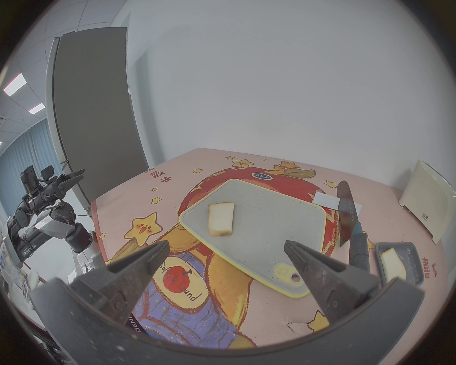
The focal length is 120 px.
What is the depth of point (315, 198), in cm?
24.2
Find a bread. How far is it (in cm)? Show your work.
Pixel: (221, 218)
Endpoints: (208, 218), (232, 219)
Span in pixels = √((232 - 208)² + (219 - 218)²) = 24 px
Physical span ≈ 4.5 cm
Distance from the camera = focal length × physical span / span in pixels = 120 × 4.5 / 24 = 22.5 cm
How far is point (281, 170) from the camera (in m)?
0.40
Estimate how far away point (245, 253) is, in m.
0.17
